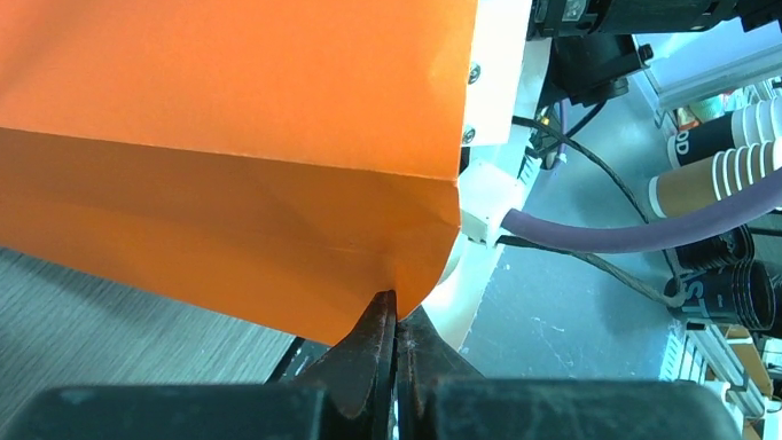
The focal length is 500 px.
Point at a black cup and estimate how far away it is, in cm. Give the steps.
Location: (732, 299)
Edges: (686, 296), (774, 296)
Apparent size = 774 - 686 = 88 px
Physical size ≈ 11.6 cm
Distance from the camera = focal length × physical size / apparent size = 500 × 11.6 / 88 = 65.9 cm
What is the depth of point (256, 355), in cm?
33.0
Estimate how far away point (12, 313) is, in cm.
25.3
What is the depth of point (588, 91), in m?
0.487
